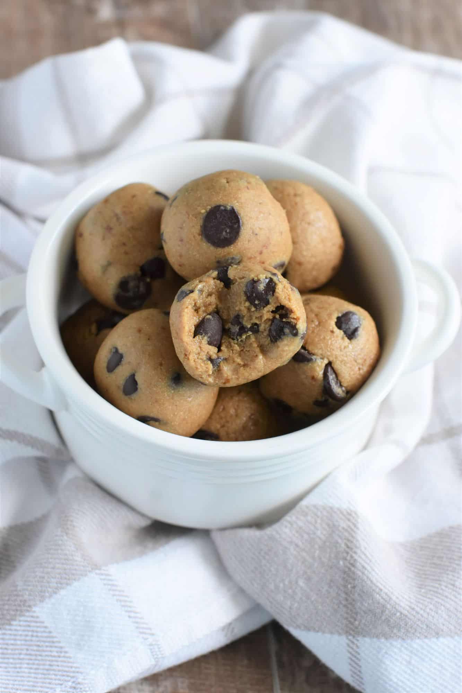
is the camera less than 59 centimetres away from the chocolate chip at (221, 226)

yes

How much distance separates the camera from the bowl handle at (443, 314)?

33.2 centimetres, roughly.

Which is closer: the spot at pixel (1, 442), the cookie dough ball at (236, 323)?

The nearer one is the cookie dough ball at (236, 323).

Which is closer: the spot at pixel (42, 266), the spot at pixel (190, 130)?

The spot at pixel (42, 266), it seems.

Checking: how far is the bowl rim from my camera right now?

The bowl rim sits about 29.0 centimetres away.

